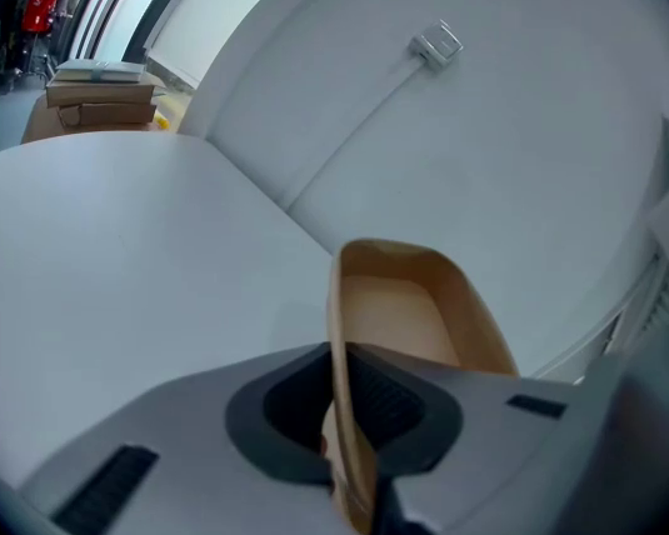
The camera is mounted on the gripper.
From the viewpoint of this photo, the surface at (388, 226) is 44.9 cm away.
Between the surface at (394, 209) and the surface at (178, 189), the one lying at greater depth is the surface at (394, 209).
The depth of the surface at (211, 194) is 28.6 cm.
The camera's distance to the surface at (350, 184) is greater than its distance to the surface at (199, 328) by 23.1 cm.
The z-distance from the camera to the surface at (442, 96) is 27.0 cm.
The surface at (442, 96) and the surface at (388, 226) are 32.5 cm apart.
